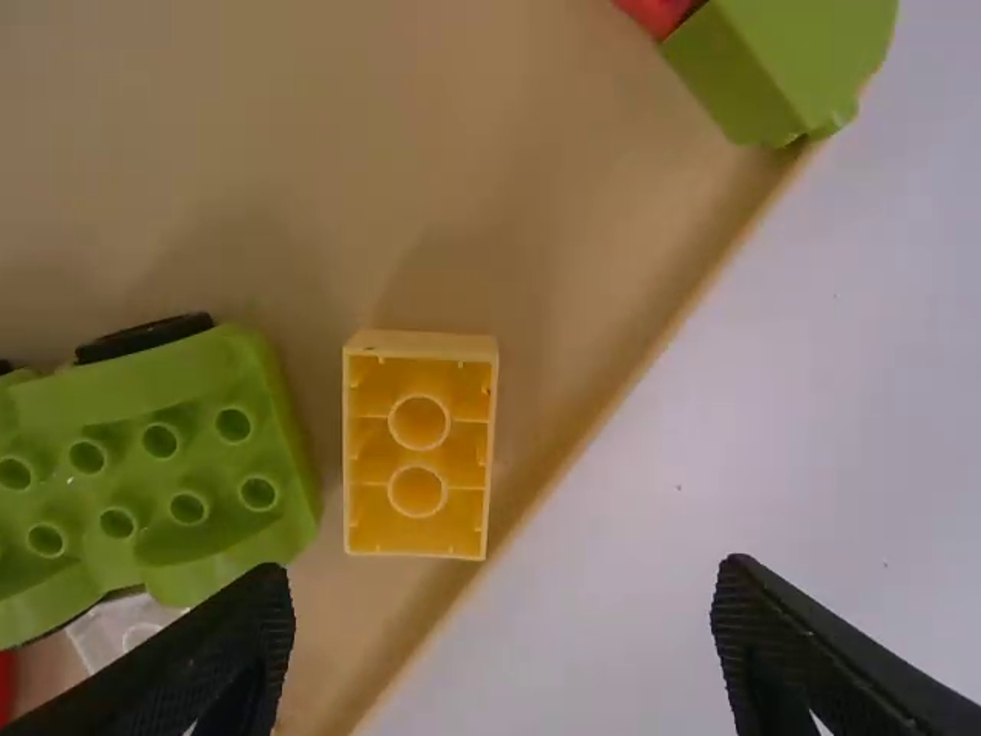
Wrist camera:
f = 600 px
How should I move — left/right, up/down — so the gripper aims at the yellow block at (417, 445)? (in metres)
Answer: left 0.019, up 0.002
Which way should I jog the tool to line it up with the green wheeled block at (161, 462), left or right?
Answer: left
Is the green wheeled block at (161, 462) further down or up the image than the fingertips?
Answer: up
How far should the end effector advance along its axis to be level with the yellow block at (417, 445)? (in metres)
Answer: 0.039
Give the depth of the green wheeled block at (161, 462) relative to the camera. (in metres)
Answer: 0.128
